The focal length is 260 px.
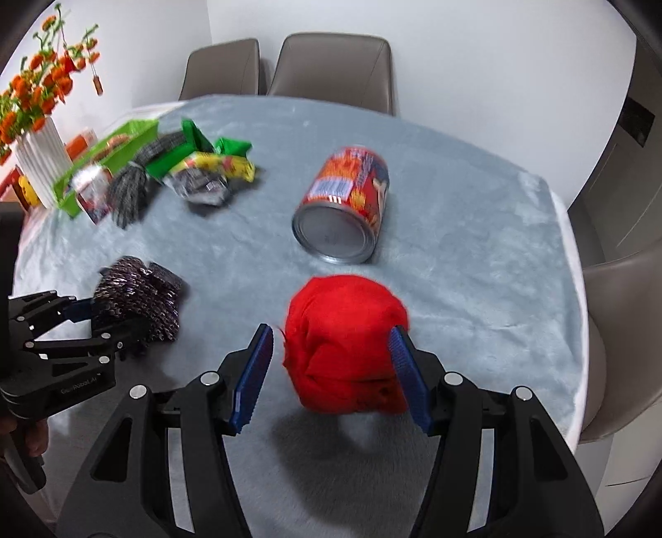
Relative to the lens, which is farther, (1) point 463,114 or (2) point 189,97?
(2) point 189,97

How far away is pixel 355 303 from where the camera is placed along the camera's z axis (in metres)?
0.119

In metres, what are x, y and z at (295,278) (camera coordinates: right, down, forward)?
(-0.027, 0.009, 0.195)

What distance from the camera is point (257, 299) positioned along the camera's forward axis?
185mm

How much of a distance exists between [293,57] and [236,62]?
0.238 meters

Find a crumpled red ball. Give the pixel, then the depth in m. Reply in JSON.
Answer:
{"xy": [344, 344], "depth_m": 0.109}

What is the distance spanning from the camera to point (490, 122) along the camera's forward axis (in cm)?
64.3

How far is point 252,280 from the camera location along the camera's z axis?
0.637 ft

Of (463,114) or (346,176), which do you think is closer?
(346,176)

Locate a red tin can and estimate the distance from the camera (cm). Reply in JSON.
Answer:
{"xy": [344, 207], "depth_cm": 16.2}

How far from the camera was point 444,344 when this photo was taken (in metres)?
0.164

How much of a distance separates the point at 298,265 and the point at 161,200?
206 millimetres

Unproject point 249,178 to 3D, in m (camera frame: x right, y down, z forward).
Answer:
(-0.083, -0.090, 0.242)

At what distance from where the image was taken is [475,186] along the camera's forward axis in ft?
0.879

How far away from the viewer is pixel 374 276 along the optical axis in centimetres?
19.6

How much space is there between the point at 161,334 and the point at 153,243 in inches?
4.37

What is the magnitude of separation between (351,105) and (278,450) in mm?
893

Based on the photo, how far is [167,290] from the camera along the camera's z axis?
0.170 m

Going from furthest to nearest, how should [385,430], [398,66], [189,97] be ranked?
[189,97] > [398,66] > [385,430]
